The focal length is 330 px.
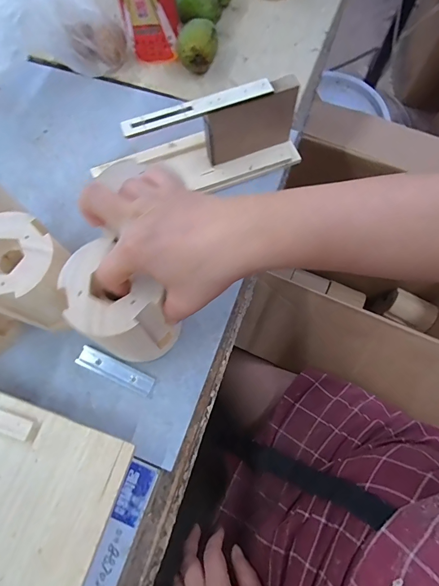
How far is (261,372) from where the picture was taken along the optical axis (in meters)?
0.50

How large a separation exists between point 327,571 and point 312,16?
64.9cm

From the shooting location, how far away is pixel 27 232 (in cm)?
26.5

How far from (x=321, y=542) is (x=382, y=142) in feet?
2.02

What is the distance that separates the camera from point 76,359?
323 mm

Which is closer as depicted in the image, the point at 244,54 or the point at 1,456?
the point at 1,456

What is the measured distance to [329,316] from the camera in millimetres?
464

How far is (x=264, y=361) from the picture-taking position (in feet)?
1.65

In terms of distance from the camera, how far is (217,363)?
347mm

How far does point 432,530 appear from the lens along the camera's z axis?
0.652 feet

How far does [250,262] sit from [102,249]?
4.97 inches

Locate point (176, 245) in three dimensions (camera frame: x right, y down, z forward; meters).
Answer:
(-0.026, -0.029, 0.200)

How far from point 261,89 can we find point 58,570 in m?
0.44

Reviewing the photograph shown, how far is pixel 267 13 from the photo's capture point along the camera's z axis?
471mm

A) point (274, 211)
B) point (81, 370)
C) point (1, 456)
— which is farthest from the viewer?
point (81, 370)

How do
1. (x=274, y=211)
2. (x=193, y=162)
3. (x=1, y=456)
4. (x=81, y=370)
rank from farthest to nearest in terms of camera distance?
(x=193, y=162) > (x=81, y=370) > (x=1, y=456) > (x=274, y=211)

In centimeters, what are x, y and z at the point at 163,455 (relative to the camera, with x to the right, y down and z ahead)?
(-5.1, 14.7, 30.1)

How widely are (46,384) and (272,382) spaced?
0.30 m

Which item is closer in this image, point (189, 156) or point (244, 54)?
point (189, 156)

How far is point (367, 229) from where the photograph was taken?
0.19 m

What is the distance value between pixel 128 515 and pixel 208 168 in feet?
1.17

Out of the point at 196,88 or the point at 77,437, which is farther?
the point at 196,88

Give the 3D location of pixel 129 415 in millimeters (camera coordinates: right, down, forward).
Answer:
(-85, 115, 314)
